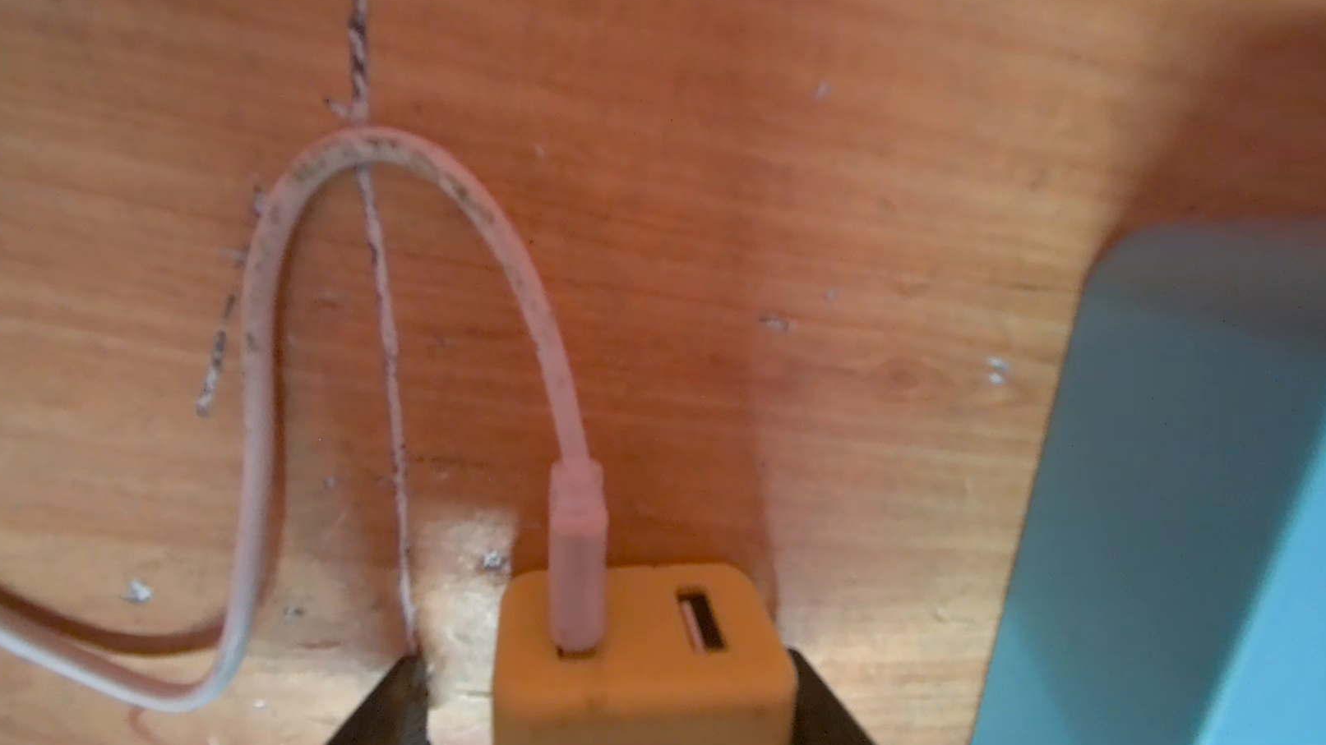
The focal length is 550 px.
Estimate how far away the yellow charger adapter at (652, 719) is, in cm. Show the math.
Physical span ≈ 3.8 cm
Edge pixels: (493, 719), (792, 719)
Span in the image = 792 − 493 = 299 px
Depth = focal length × physical span / span in the image = 550 × 3.8 / 299 = 7.0 cm
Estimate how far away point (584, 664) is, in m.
0.071
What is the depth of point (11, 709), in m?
0.091
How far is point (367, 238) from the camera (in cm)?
7.3
